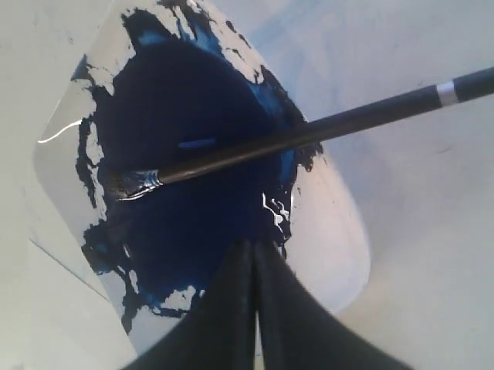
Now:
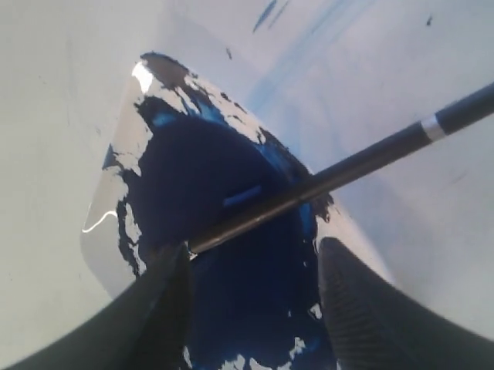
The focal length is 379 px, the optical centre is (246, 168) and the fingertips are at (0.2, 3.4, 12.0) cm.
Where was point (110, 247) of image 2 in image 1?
[66, 164]
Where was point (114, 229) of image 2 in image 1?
[74, 146]
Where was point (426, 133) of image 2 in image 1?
[439, 97]
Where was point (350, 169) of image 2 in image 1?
[348, 123]
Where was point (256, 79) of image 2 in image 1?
[265, 16]
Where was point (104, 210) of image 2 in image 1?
[65, 123]
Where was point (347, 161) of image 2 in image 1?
[346, 114]
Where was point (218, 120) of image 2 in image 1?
[213, 51]
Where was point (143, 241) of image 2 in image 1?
[104, 164]
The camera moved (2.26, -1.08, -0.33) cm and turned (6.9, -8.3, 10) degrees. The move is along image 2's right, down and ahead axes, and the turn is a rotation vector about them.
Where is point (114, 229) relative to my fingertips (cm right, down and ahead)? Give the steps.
Match in image 1: (74, 146)
Lens distortion: small
Corrected for the turn = (74, 146) rotated by (-6.9, 8.3, -10) degrees = (138, 216)
Disparity in x = 138 - 114 = 24 px
Pixels from centre = 138 - 246 = -108 px
Depth = (focal length * move right - pixels from centre * move ahead) / disparity = (379 * 2.26 - (-108) * (-0.33)) / 24 = (856.54 - 35.64) / 24 = 820.9 / 24 = 34.2 cm
Right of the camera = (x - centre x) * depth / focal length = (114 - 246) * 34.2 / 379 = -11.9 cm
Down from the camera = (y - centre y) * depth / focal length = (229 - 168) * 34.2 / 379 = 5.5 cm
Offset = (right, down, depth) - fingertips = (-11.9, 5.5, 34.2) - (0.2, 3.4, 12.0) = (-12.1, 2.1, 22.2) cm
Between the fingers? no
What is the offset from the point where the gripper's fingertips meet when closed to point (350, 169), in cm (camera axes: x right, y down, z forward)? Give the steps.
Match in image 1: (348, 123)
Lens distortion: small
Corrected for the turn = (348, 123) rotated by (-6.9, 8.3, -10) degrees = (402, 145)
Disparity in x = 402 - 350 = 52 px
Pixels from centre = 402 - 246 = 156 px
Depth = (focal length * move right - pixels from centre * move ahead) / disparity = (379 * 2.26 - 156 * (-0.33)) / 52 = (856.54 - (-51.48)) / 52 = 908.02 / 52 = 17.5 cm
Right of the camera = (x - centre x) * depth / focal length = (350 - 246) * 17.5 / 379 = 4.8 cm
Down from the camera = (y - centre y) * depth / focal length = (169 - 168) * 17.5 / 379 = 0.0 cm
Offset = (right, down, depth) - fingertips = (4.8, 0.0, 17.5) - (0.2, 3.4, 12.0) = (4.6, -3.4, 5.5) cm
Between the fingers? no
